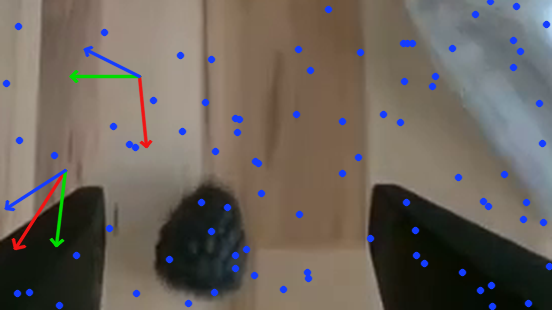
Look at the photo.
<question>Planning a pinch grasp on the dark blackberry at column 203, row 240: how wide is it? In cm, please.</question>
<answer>2.1 cm</answer>
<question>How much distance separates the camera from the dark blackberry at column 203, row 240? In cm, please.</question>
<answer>15.4 cm</answer>
